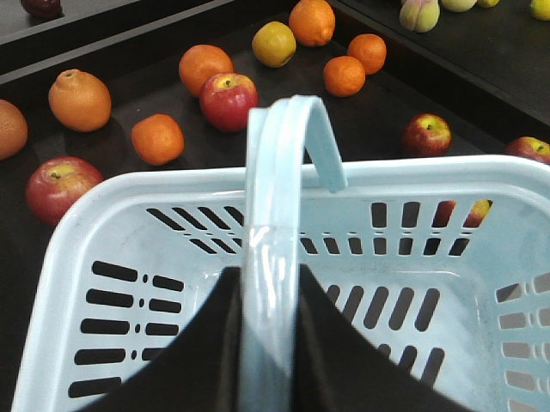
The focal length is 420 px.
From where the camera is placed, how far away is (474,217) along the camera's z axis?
0.266 meters

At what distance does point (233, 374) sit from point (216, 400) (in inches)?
0.84

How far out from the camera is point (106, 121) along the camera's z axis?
2.232 ft

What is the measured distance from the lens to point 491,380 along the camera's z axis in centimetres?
27.6

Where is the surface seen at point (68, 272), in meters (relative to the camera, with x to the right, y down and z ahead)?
(-0.108, 0.045, 0.229)

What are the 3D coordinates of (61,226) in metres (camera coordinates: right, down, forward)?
(-0.113, 0.020, 0.231)

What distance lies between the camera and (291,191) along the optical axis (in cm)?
10.1

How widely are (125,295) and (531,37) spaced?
1.020 meters

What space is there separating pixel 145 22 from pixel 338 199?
78.2 cm

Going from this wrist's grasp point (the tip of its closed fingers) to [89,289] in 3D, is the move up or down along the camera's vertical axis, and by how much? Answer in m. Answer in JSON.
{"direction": "down", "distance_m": 0.028}

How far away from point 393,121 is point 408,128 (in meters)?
0.112

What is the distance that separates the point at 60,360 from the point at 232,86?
0.501 metres

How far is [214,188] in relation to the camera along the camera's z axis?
0.757 feet

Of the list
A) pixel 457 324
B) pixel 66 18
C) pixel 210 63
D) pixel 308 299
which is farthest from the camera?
pixel 66 18

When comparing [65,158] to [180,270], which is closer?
[180,270]

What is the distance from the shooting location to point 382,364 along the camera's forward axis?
0.071 m

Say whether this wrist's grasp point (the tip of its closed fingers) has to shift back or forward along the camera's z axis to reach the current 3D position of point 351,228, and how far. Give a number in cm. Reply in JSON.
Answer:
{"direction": "forward", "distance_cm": 14.2}

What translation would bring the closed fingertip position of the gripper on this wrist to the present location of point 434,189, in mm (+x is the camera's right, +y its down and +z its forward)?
(79, -30, 83)

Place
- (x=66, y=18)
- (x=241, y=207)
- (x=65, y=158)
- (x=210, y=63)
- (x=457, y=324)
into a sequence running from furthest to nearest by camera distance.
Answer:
(x=66, y=18), (x=210, y=63), (x=65, y=158), (x=457, y=324), (x=241, y=207)

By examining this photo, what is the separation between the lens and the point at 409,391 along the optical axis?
62 millimetres

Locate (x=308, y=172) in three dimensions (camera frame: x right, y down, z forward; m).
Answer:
(0.021, -0.009, 0.216)

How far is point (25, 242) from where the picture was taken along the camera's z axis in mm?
550

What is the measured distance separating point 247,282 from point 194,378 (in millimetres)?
32

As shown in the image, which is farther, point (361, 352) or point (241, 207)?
point (241, 207)

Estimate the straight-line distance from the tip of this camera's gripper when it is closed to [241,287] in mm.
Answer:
24

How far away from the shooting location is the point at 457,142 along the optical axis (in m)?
0.706
